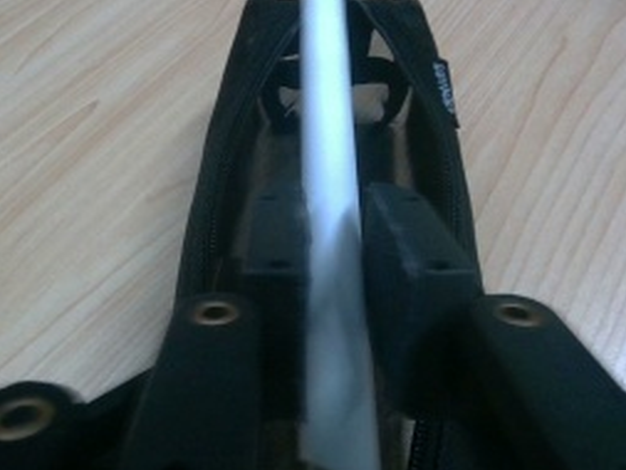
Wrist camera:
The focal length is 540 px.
If I'm looking through this camera, how far away is the case at (218, 149)? No need to be exact.

0.14 metres

Need to know how much deeper the surface at (466, 13) is than the surface at (139, 357). No need to be exact.

0.09 metres

Which of the two, the surface at (505, 265) or the white flat bar at (330, 102), is further from the camera?

The surface at (505, 265)

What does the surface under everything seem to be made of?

It seems to be made of wood or a wood-look laminate.

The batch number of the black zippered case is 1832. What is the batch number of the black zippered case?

The batch number of the black zippered case is 1832.

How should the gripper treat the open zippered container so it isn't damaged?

Keep the fingers from snagging on the zip or the fabric edges.

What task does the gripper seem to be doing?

Moving an item into or out of a case

